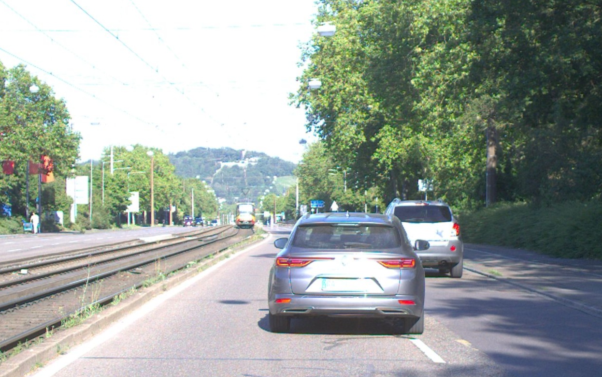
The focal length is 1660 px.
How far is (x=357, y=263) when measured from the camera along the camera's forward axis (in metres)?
18.1

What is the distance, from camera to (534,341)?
19.6 metres

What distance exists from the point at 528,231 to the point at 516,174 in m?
15.2

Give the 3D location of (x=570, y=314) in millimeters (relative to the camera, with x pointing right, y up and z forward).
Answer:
(4030, -1874, 24696)

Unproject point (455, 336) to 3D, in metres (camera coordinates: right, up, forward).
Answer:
(1.90, -1.80, 20.28)

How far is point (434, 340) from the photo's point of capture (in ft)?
62.2

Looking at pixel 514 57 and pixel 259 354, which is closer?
pixel 259 354

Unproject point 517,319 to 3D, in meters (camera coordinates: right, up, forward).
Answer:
(3.06, -1.84, 23.42)

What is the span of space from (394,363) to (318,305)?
1793 mm

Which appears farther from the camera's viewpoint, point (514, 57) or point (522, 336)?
point (514, 57)

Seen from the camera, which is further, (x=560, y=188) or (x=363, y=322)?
(x=560, y=188)

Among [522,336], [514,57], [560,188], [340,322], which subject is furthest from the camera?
[560,188]

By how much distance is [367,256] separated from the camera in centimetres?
1819

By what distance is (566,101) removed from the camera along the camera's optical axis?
45.5 m

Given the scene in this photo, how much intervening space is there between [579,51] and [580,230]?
35.8 feet

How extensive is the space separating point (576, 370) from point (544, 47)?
28.4 metres

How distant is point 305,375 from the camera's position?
15235mm

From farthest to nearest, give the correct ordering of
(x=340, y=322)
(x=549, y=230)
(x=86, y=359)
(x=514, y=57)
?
(x=549, y=230) > (x=514, y=57) > (x=340, y=322) > (x=86, y=359)

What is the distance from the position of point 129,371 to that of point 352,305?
3530mm

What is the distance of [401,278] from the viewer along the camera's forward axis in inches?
716

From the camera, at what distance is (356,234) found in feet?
60.6

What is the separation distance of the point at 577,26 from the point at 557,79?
362 centimetres

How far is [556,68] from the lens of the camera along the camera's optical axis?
39.9 m
